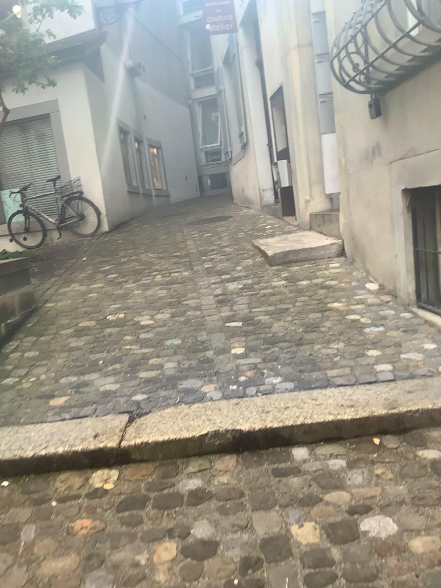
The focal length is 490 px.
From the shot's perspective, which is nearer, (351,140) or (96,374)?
(96,374)

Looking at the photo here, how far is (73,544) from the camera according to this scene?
1.63m

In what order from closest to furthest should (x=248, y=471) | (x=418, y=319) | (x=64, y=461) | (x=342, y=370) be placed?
(x=248, y=471) < (x=64, y=461) < (x=342, y=370) < (x=418, y=319)

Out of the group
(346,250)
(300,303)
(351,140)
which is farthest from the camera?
(346,250)

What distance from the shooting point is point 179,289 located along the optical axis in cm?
389

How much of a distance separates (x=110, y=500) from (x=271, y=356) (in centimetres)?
117

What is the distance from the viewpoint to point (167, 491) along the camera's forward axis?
5.96 ft

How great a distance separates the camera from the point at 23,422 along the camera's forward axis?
2.27m

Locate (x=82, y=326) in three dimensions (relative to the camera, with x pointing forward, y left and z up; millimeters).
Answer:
(3365, 946, -267)

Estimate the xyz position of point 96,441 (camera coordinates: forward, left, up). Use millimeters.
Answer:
(2059, 521, -650)

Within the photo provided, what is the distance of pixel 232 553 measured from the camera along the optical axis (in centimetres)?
155

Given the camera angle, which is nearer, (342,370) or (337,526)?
(337,526)

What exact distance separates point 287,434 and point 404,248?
1.58 metres

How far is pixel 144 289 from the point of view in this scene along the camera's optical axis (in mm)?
3982

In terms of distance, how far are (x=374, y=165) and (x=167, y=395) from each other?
2077 millimetres

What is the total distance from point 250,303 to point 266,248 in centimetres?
122

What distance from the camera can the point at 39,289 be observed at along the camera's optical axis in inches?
170

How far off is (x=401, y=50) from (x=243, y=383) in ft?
6.24

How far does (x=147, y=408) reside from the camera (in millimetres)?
2266

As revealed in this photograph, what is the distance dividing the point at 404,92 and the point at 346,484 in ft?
7.09

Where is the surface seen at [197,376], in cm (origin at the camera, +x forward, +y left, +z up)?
(252, 11, -46)

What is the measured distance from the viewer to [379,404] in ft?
6.92

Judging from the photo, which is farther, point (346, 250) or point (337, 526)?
point (346, 250)
